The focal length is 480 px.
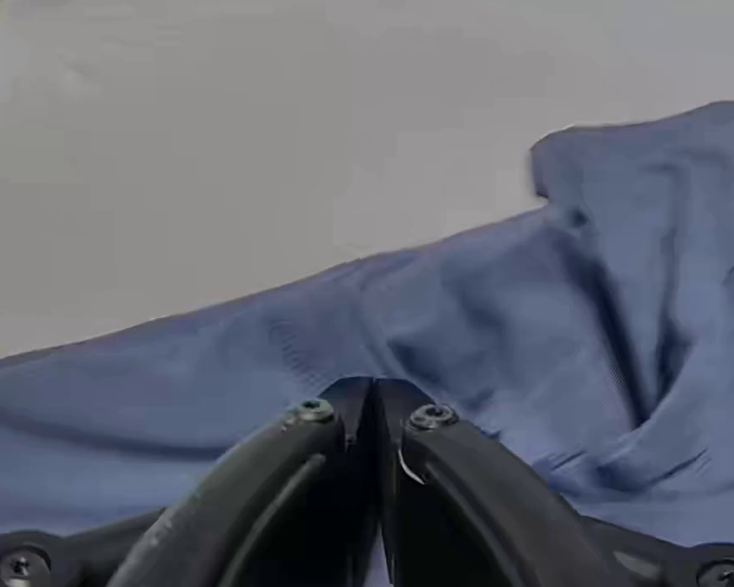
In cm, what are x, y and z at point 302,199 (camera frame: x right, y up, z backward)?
(-2.8, 3.9, -20.0)

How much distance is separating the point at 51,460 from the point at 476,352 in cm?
15.0

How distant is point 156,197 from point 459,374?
160mm

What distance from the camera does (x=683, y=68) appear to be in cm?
24.8

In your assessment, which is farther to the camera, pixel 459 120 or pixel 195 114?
pixel 195 114

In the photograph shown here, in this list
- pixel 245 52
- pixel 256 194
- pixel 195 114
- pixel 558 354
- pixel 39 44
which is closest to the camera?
pixel 558 354

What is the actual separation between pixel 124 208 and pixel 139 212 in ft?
0.036

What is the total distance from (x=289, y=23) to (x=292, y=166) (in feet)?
0.696

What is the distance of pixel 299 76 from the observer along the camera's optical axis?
10.96 inches

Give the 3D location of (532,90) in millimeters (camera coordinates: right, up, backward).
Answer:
(94, 112, -242)

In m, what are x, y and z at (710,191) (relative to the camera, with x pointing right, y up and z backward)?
(0.155, 0.038, -0.177)

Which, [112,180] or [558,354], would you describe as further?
[112,180]

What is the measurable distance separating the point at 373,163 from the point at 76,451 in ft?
0.558

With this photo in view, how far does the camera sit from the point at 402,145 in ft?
0.717

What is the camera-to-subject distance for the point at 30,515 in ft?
0.428

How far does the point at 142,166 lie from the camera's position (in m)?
0.231

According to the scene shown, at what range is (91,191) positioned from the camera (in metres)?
0.222

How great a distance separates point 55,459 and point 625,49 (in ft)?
1.282

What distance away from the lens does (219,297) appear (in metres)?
0.171

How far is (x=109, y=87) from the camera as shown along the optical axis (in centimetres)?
30.6

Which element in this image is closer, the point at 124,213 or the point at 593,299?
the point at 593,299

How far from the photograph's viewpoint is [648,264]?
16.0 cm

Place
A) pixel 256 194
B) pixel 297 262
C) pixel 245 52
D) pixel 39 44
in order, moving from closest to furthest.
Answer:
pixel 297 262, pixel 256 194, pixel 245 52, pixel 39 44
